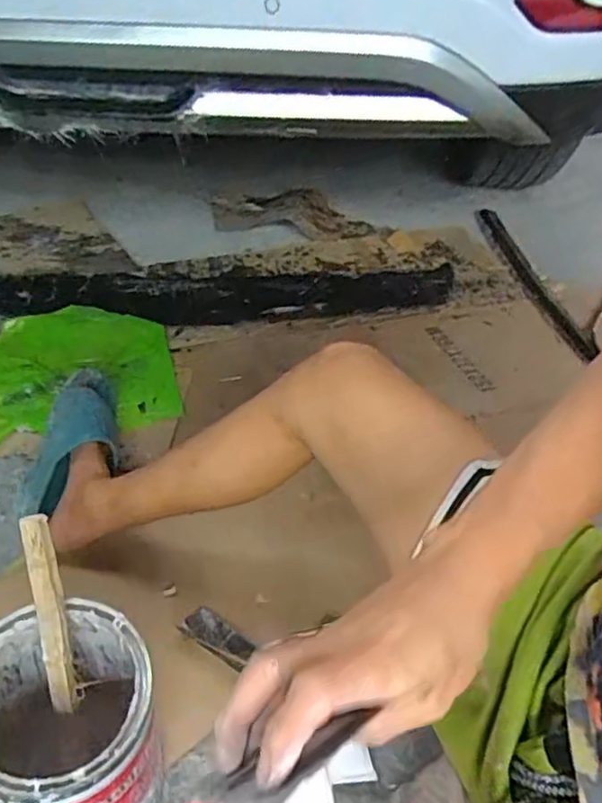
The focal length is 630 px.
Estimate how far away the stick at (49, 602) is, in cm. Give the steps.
Edges: (33, 515), (68, 713)
True size ≈ 17.7 cm
Apparent size = √((68 - 33)² + (713 - 515)²) = 201 px
Distance from the camera = focal length · true size / apparent size = 630 · 17.7 / 201 = 55.5 cm
